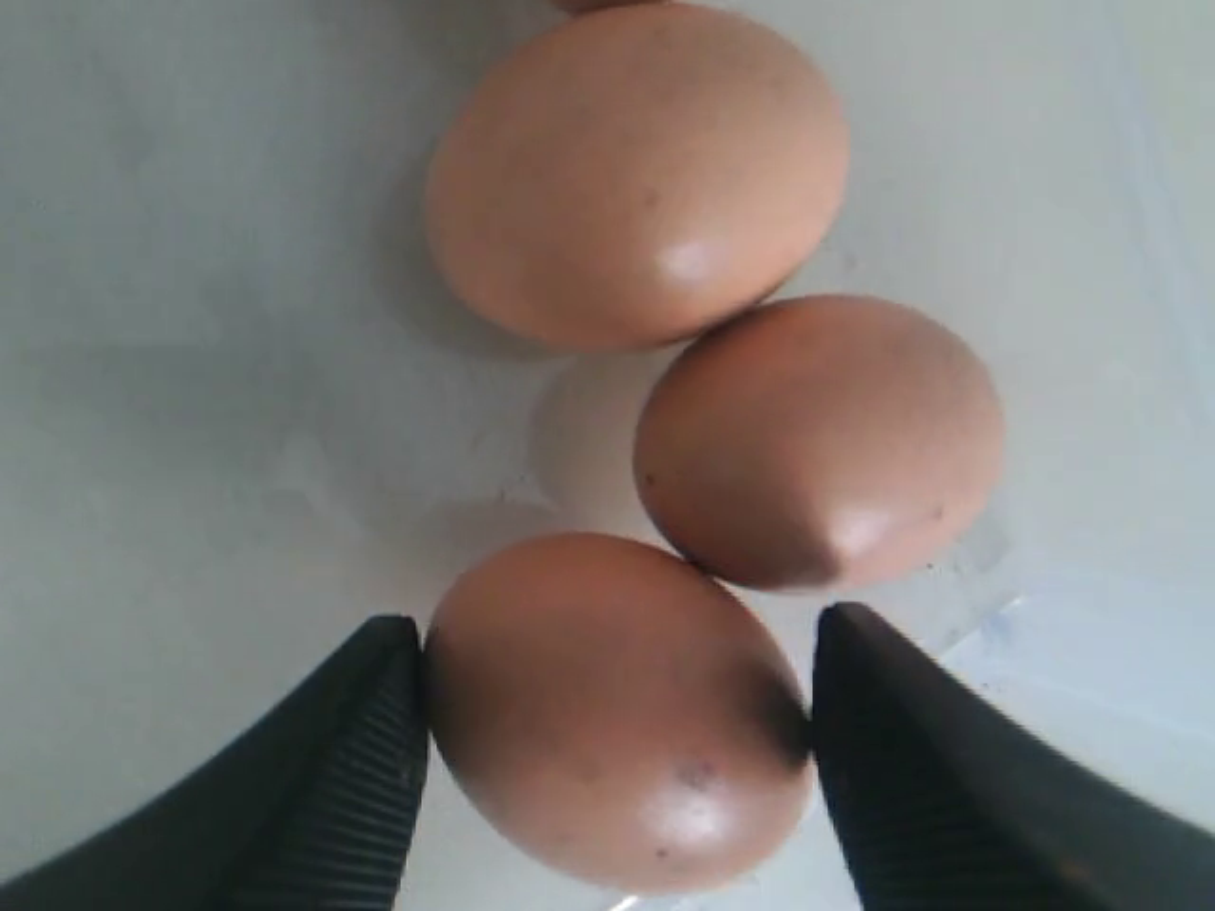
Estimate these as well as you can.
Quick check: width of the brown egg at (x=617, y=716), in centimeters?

4.8

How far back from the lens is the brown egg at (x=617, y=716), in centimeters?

10.2

